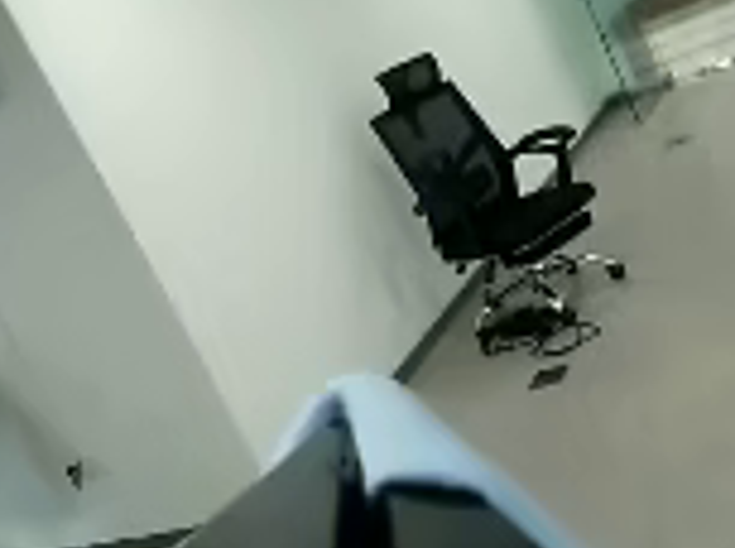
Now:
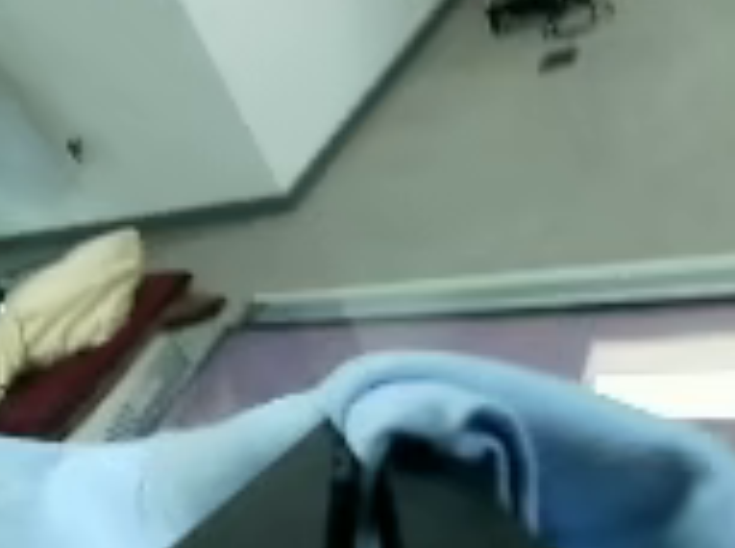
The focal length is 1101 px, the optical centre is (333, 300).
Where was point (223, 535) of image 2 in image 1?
on the gripper
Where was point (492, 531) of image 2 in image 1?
on the gripper
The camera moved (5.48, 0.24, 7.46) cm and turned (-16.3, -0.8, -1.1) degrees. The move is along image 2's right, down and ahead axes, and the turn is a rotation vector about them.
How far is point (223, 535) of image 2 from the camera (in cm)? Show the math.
In image 1: it moves with the camera, so can't triangulate
Depth by eye: about 15.1 cm
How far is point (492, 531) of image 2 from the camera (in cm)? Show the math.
In image 1: it moves with the camera, so can't triangulate
Depth by eye: about 15.4 cm
